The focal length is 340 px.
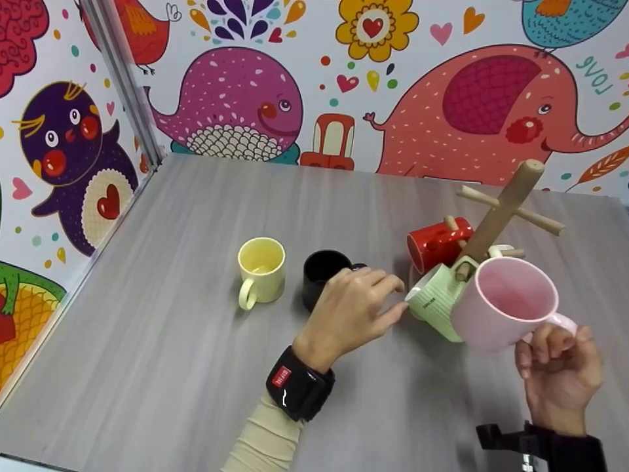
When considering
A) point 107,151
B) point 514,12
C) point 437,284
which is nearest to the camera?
point 437,284

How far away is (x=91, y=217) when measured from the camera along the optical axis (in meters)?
0.710

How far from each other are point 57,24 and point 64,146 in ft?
0.686

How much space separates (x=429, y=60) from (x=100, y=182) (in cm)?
72.9

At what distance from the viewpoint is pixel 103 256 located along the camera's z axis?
0.676m

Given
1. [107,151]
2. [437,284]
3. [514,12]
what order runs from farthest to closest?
1. [107,151]
2. [514,12]
3. [437,284]

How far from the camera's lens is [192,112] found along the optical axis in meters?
0.802

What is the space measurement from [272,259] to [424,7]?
1.663ft

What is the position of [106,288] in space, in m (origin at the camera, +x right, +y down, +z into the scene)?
(-0.405, 0.102, 0.631)

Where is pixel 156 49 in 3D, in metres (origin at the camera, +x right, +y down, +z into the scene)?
(-0.338, -0.397, 0.694)

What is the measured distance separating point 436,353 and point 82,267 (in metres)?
0.726

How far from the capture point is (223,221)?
0.748m

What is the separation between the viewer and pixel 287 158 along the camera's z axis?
87.3 centimetres

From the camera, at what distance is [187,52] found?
2.269 ft

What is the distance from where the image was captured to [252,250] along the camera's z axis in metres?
0.581

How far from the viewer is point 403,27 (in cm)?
62.6

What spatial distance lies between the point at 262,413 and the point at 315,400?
6.2 centimetres

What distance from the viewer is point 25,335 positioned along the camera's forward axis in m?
0.578

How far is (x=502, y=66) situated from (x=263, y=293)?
604 millimetres

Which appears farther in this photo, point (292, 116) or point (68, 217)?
point (292, 116)

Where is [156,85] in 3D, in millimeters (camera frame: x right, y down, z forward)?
(-368, -349, 758)

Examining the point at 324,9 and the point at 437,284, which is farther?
the point at 324,9

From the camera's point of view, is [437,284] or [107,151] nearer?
[437,284]
